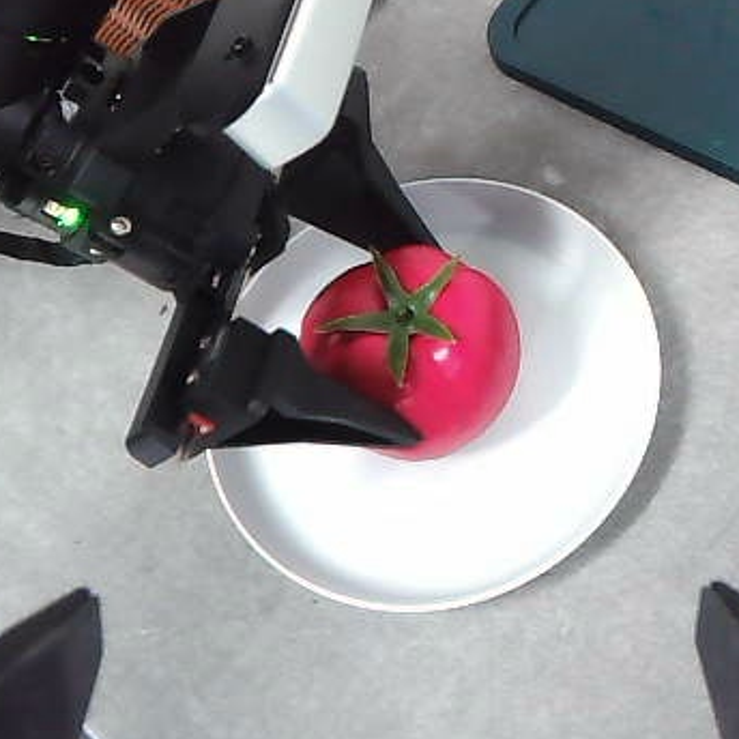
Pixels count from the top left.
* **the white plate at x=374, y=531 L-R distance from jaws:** Left by 1.0 cm
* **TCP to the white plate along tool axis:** 22.7 cm
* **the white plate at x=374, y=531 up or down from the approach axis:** Down
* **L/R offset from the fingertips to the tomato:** Right by 0.4 cm
